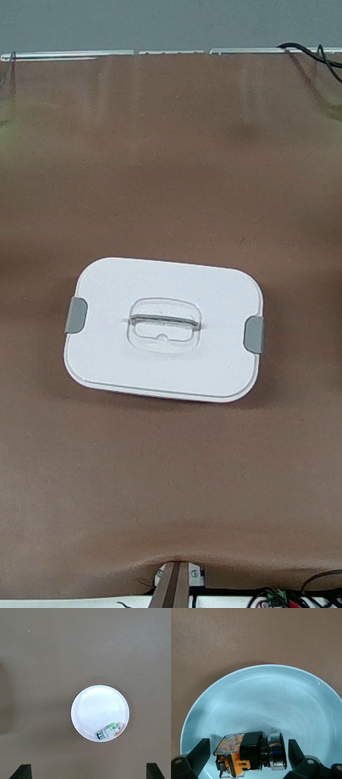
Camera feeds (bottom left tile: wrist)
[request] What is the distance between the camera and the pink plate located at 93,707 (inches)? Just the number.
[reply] 24.8
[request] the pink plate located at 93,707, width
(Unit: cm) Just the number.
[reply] 18.7
